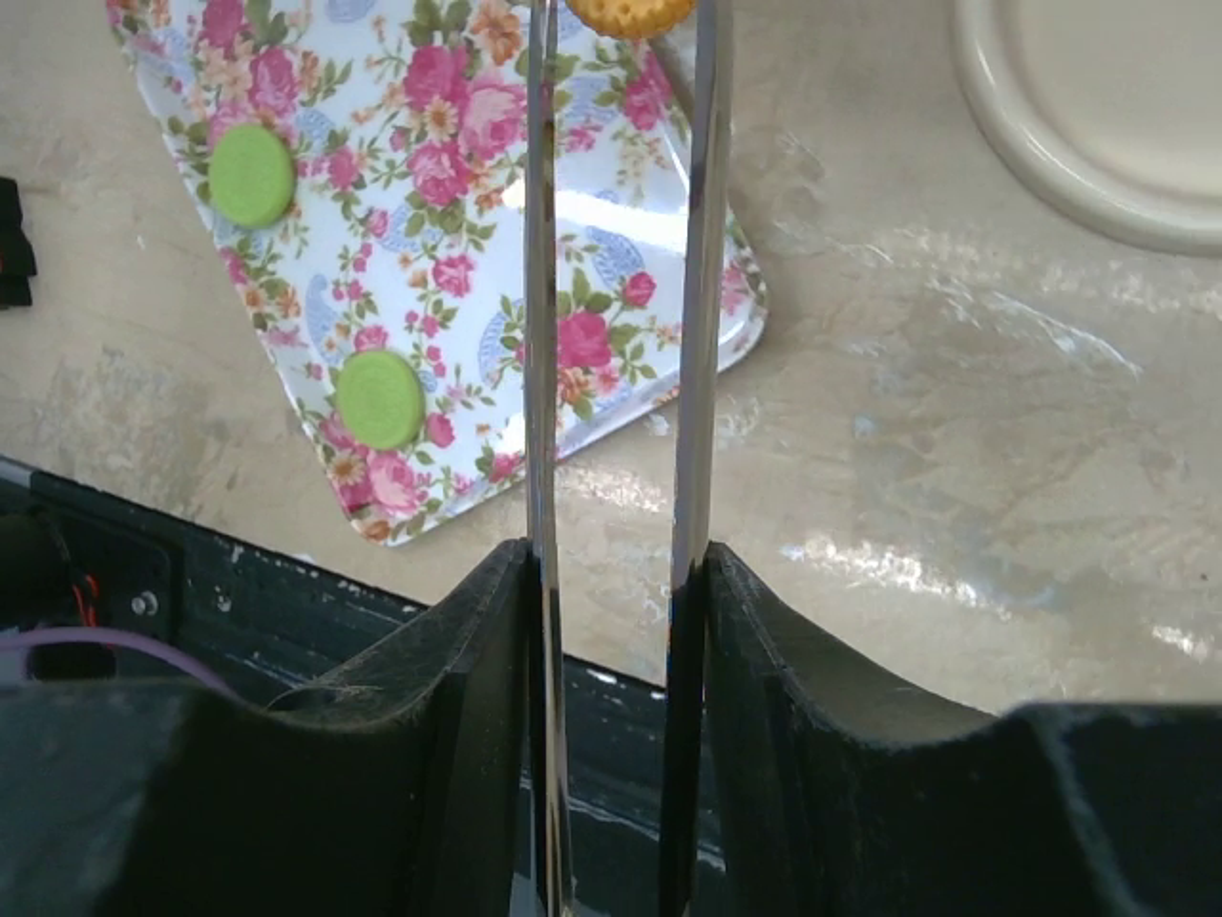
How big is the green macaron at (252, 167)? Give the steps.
Actual span ≈ 4.5 cm
Edge pixels: (252, 125), (252, 228)
Span in the image = 228 - 125 = 103 px
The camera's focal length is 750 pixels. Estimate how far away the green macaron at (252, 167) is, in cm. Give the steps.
Depth = focal length × actual span / span in the image = 750 × 4.5 / 103 = 32.8 cm
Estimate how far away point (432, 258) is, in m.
0.31
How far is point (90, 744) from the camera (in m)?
0.03
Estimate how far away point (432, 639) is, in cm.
9.4
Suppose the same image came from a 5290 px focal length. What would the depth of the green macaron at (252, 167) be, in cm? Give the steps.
Depth = focal length × actual span / span in the image = 5290 × 4.5 / 103 = 231.1 cm
